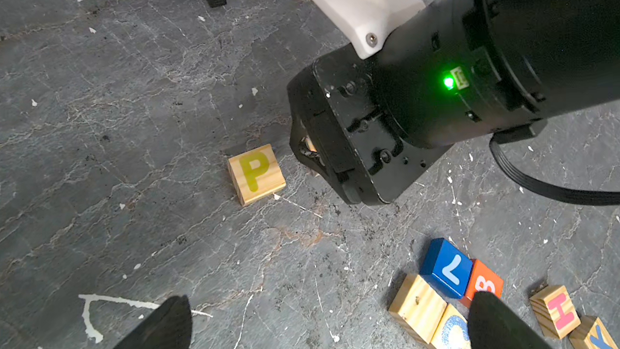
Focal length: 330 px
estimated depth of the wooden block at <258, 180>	21.5 cm.
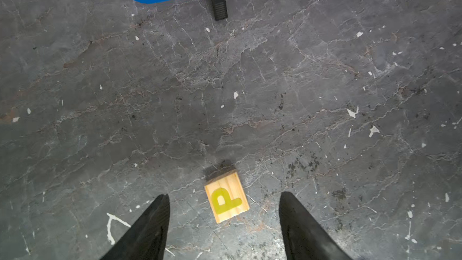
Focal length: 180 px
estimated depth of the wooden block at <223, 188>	15.0 cm.
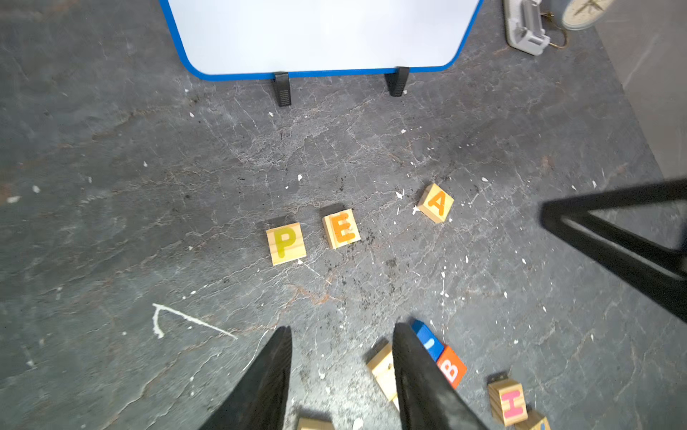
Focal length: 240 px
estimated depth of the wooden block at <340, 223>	22.9 cm.
